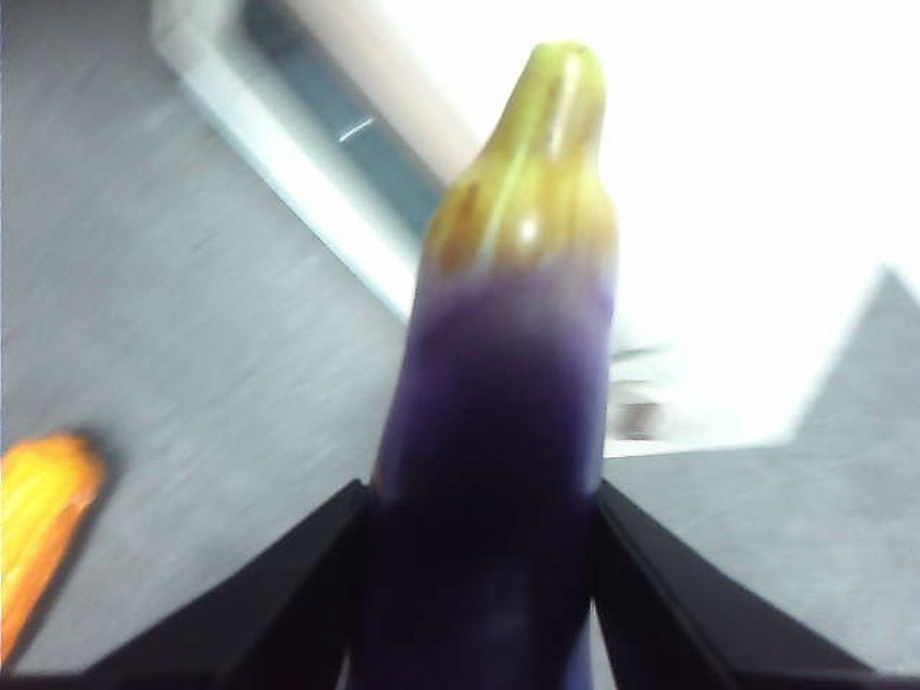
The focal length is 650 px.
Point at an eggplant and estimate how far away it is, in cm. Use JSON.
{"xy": [475, 597], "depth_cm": 9.5}
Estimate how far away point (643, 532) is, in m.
0.096
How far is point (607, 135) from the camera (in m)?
0.273
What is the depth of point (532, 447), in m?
0.097
